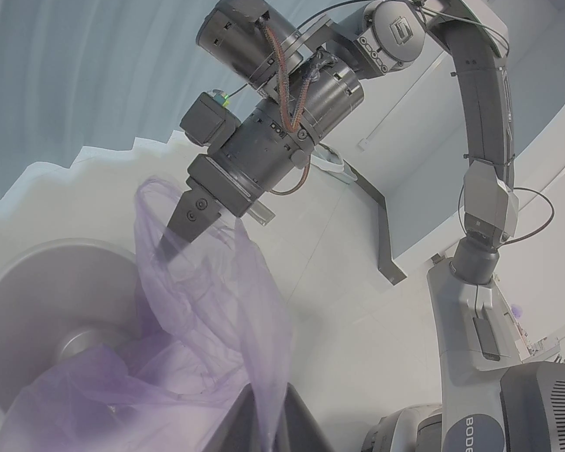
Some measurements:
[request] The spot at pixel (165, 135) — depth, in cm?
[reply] 77.7 cm
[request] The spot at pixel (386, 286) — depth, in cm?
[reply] 103.9 cm
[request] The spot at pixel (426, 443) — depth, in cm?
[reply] 20.9 cm
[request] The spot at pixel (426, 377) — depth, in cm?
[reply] 75.7 cm
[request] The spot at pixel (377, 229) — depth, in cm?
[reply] 146.8 cm
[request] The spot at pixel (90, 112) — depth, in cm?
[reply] 47.9 cm
